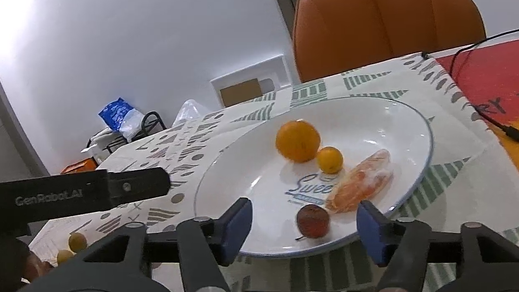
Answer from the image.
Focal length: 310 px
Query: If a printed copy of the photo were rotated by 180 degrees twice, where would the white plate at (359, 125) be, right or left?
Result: right
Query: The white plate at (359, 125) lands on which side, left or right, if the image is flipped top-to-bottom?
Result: right
